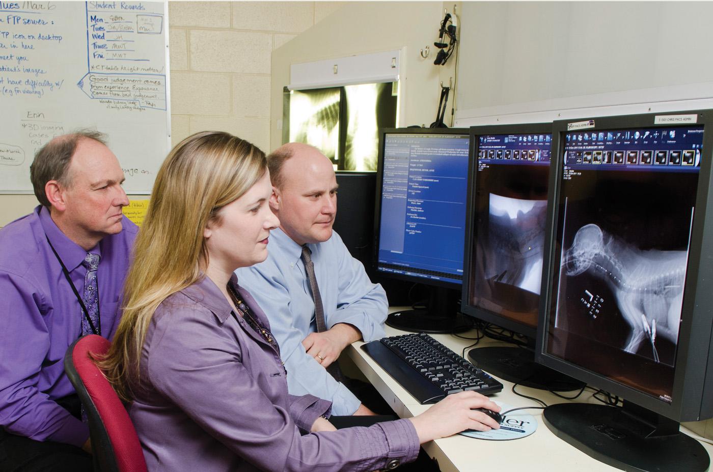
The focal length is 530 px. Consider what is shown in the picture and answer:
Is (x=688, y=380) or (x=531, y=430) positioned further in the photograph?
(x=531, y=430)

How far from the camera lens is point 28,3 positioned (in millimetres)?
2541

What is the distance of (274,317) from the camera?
1436mm

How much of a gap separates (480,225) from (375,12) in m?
1.39

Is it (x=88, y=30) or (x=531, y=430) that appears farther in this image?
(x=88, y=30)

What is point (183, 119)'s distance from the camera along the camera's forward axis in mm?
2893

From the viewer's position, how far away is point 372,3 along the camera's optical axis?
7.79ft

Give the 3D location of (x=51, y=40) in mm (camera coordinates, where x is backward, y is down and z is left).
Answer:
(-2584, -953, 1484)

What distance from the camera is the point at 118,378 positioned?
971 mm

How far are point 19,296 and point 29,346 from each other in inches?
5.4

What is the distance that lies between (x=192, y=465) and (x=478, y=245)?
0.86 metres

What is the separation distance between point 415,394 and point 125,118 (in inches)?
88.4

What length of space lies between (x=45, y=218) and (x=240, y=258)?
37.2 inches

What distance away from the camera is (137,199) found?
2.78 metres

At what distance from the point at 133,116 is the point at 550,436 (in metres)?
2.50

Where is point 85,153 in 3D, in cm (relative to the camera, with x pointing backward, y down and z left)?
(-168, -26, 86)

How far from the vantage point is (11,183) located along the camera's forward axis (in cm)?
262

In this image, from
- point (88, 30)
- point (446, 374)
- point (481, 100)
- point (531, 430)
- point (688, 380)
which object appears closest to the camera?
point (688, 380)

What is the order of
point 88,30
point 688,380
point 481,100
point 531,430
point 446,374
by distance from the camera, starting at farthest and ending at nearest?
point 88,30
point 481,100
point 446,374
point 531,430
point 688,380

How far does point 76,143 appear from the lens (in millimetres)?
1690

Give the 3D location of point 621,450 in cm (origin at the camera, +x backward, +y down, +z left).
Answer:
(-92, 37, -46)

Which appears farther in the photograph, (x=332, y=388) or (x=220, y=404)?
(x=332, y=388)

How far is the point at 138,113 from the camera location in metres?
2.74
